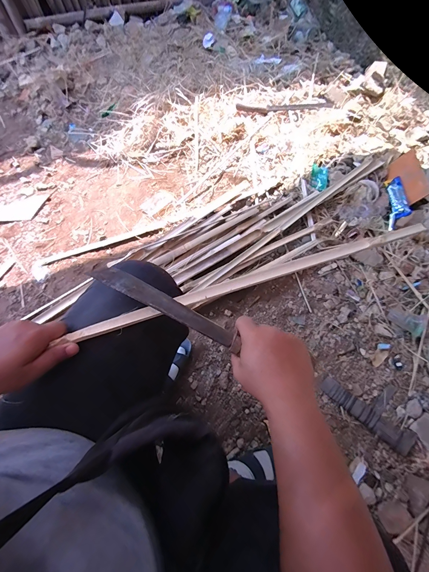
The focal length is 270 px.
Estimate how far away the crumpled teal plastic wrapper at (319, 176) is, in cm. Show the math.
Edges: (319, 166), (319, 192)
Actual size ≈ 9.5 cm
Apparent size = 192 − 166 = 26 px
Depth = focal length × actual size / apparent size = 270 × 9.5 / 26 = 98.7 cm
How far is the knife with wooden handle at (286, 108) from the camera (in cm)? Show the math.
Edges: (235, 107), (327, 106)
Actual size ≈ 38.0 cm
Apparent size = √((327 − 235)² + (107 − 106)²) = 92 px
Depth = focal length × actual size / apparent size = 270 × 38.0 / 92 = 111.5 cm
